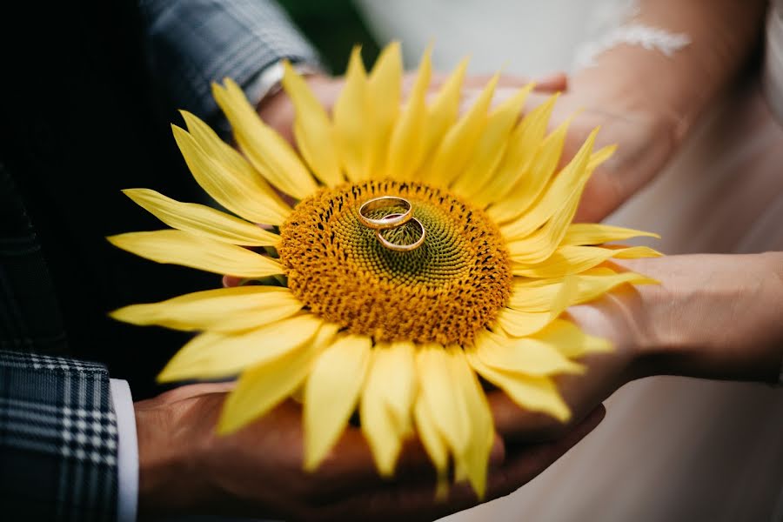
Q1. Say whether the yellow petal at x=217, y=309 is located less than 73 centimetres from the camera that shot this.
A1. yes

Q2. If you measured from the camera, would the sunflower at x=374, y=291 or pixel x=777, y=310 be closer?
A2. the sunflower at x=374, y=291

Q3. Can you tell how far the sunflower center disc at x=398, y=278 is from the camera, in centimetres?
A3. 35.1 centimetres

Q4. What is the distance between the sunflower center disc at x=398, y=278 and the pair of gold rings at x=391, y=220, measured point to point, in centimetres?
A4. 2.7 centimetres

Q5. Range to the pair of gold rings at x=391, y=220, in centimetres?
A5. 36.6 centimetres

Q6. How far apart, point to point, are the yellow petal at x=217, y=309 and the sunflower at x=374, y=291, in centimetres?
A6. 5.6 centimetres

